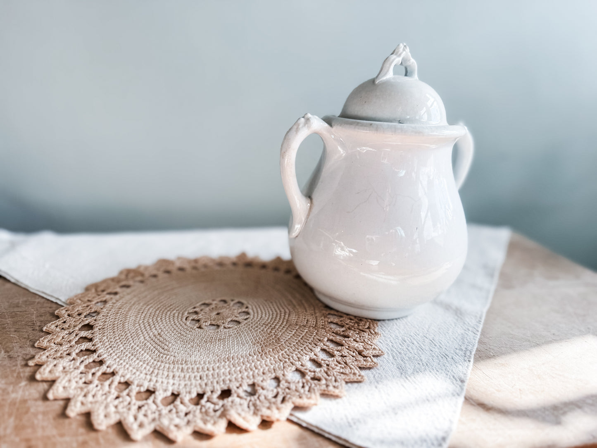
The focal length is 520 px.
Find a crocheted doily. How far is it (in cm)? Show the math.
Position in the image: (201, 347)
Endpoints: (29, 362), (378, 335)
Apparent span = sqrt((378 - 29)^2 + (362 - 335)^2) = 350 px
Real span: about 23.1 cm
Depth = focal length * real span / apparent span = 520 * 23.1 / 350 = 34.3 cm
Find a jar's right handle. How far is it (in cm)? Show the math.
Position in the image: (463, 158)
Endpoints: (458, 189), (468, 129)
Apparent span = sqrt((468 - 458)^2 + (189 - 129)^2) = 61 px
Real span: about 4.9 cm
Depth = focal length * real span / apparent span = 520 * 4.9 / 61 = 41.8 cm
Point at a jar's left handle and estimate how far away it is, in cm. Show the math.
Position in the image: (289, 166)
Endpoints: (289, 235), (307, 113)
Apparent span = sqrt((307 - 289)^2 + (235 - 113)^2) = 123 px
Real span: about 8.5 cm
Depth = focal length * real span / apparent span = 520 * 8.5 / 123 = 35.9 cm
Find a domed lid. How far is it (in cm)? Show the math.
Position in the image: (395, 96)
Endpoints: (348, 95), (441, 98)
Apparent span = sqrt((441 - 348)^2 + (98 - 95)^2) = 93 px
Real span: about 6.2 cm
Depth = focal length * real span / apparent span = 520 * 6.2 / 93 = 34.7 cm
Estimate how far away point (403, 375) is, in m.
0.328
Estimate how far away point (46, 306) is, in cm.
39.2
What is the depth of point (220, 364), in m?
0.322
